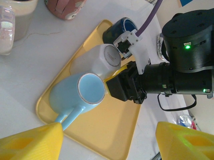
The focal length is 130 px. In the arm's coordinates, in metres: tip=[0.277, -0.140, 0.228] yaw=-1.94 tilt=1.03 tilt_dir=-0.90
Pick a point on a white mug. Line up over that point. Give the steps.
White mug: at (98, 61)
Where the gripper would land: (38, 131)
Error right in the image ≈ 0.064 m
Error up in the image ≈ 0.126 m
Image right, in the arm's axes = (cos(yaw), sin(yaw)) = (cos(-1.94), sin(-1.94)) = (-0.361, -0.933)
Image up, in the arm's axes = (-sin(yaw), cos(yaw)) = (0.933, -0.361)
Move = error right × image right + error up × image up = 0.064 × (-0.361, -0.933) + 0.126 × (0.933, -0.361) = (0.094, -0.105) m
Goal = tip + move = (0.277, -0.140) + (0.094, -0.105) = (0.371, -0.245) m
Length of the move = √(0.094² + (-0.105)²) = 0.141 m
Lined up already (within 0.02 m)? 0.141 ≥ 0.02, so no
